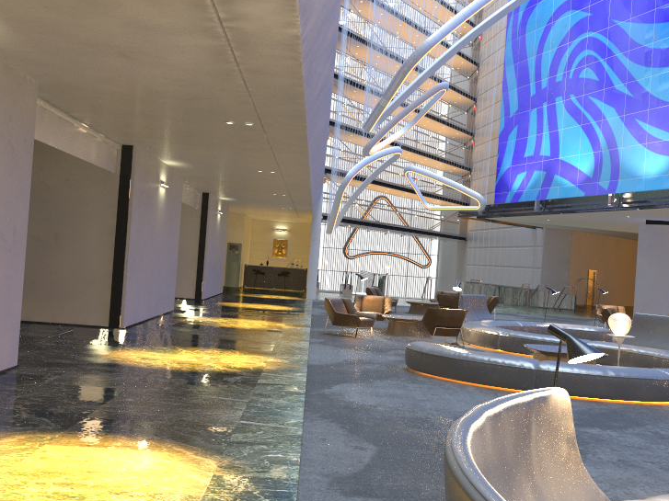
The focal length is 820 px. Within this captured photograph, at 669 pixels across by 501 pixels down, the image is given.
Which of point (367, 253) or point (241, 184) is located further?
point (367, 253)

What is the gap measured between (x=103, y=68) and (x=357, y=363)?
5.90m

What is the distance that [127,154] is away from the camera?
15.2 m

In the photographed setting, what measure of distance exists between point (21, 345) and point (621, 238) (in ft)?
148

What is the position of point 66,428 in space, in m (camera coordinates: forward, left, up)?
(6.74, 2.22, -1.48)

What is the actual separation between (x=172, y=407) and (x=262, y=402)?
41.7 inches

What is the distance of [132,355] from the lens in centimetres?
1161

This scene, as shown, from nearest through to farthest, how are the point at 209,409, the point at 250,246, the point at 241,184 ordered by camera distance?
the point at 209,409, the point at 241,184, the point at 250,246

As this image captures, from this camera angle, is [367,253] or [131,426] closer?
[131,426]

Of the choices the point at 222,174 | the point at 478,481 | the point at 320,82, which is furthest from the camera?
the point at 222,174

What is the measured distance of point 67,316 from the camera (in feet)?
49.8

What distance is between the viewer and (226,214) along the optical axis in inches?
1217

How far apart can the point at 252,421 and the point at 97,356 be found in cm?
445

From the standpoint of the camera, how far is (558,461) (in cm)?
390

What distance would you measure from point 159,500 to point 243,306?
1931 cm

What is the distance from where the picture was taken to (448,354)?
11231 millimetres

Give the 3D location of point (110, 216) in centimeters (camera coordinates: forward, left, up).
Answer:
(1522, 418, 64)

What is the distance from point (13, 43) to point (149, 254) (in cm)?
938

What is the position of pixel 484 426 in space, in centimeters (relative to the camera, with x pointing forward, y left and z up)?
(312, -57, -67)

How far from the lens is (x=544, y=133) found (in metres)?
37.4

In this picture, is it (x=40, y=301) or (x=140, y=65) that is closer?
(x=140, y=65)

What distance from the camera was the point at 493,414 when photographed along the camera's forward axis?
10.9 feet

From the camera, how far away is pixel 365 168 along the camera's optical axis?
4757cm
